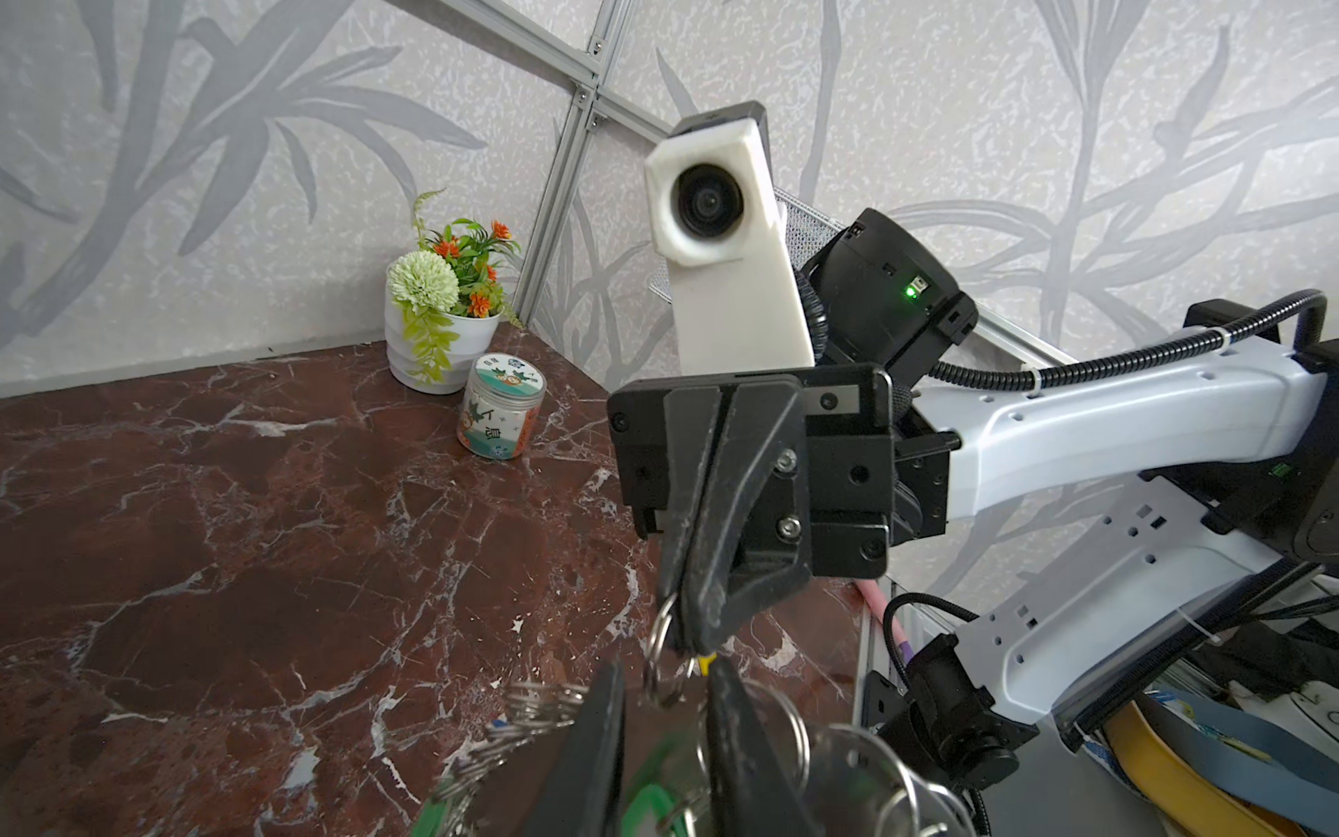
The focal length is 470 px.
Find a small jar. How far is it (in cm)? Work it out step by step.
Position in the image: (504, 390)
Endpoints: (464, 396), (536, 417)
Size in pixels = √((536 − 464)² + (417 − 396)²) = 75 px
Real size ≈ 8.0 cm
Depth = focal length × real size ÷ size in pixels = 470 × 8.0 ÷ 75 = 50.1 cm
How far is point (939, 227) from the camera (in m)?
0.60
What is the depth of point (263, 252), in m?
0.50
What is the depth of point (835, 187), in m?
0.64
